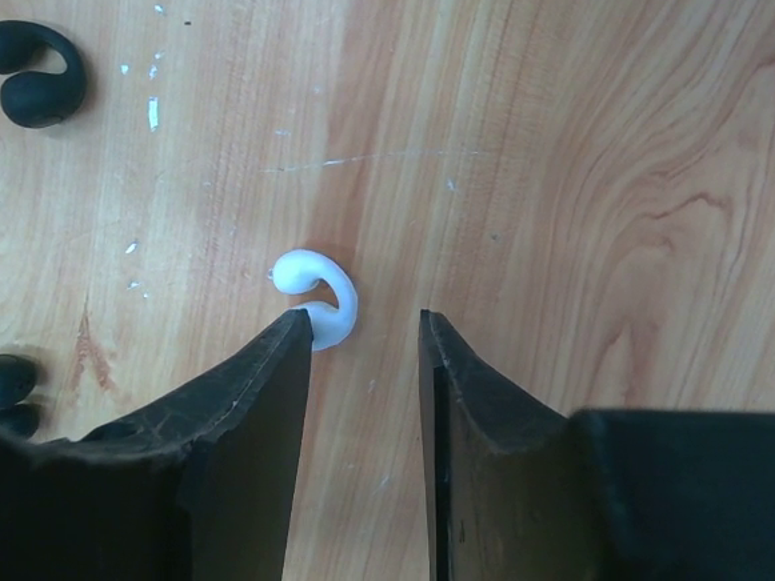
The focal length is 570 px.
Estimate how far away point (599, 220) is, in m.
0.164
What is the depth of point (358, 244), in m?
0.164
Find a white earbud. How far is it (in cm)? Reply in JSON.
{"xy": [302, 268], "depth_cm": 16.1}
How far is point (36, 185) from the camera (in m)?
0.158
